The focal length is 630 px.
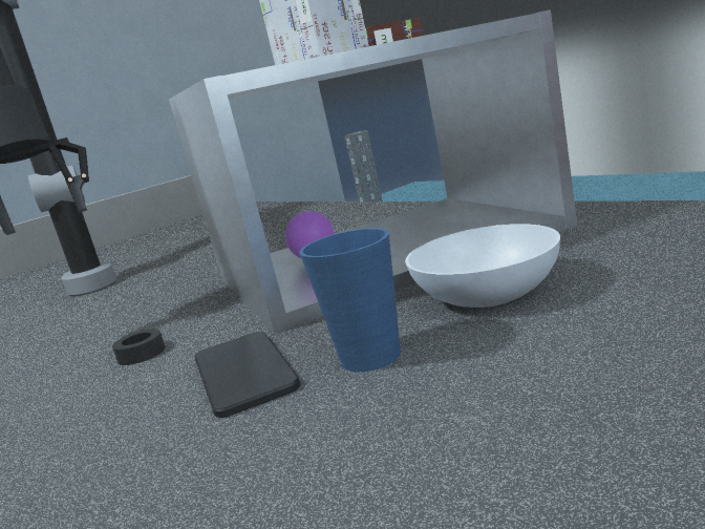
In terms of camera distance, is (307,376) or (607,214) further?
(607,214)

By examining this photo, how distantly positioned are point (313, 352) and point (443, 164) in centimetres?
53.5

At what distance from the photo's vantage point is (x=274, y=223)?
1285 millimetres

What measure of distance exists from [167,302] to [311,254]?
0.408 m

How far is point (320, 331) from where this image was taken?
644 millimetres

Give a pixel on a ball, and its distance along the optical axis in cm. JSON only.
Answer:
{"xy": [306, 230], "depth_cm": 81.7}

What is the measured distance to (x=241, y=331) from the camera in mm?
698

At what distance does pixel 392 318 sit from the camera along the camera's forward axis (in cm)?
52.8

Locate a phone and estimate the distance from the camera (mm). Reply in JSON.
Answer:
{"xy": [244, 374], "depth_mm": 562}

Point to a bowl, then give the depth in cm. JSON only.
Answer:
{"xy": [485, 256], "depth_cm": 68.7}

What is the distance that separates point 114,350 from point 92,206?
0.888 meters

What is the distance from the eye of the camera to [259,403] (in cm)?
51.4

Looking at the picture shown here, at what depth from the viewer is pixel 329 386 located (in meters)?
0.518

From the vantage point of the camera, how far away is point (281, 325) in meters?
0.668

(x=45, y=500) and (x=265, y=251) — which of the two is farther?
(x=265, y=251)

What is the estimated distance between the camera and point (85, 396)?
619 millimetres

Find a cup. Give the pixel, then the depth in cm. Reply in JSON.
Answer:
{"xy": [356, 295], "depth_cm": 50.3}

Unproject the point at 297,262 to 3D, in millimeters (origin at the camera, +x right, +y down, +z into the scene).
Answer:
(-75, -2, 861)

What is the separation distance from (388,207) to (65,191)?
21.68 inches

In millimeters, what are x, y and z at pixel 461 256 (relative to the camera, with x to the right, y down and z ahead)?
(121, -9, 690)

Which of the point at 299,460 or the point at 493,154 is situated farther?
the point at 493,154
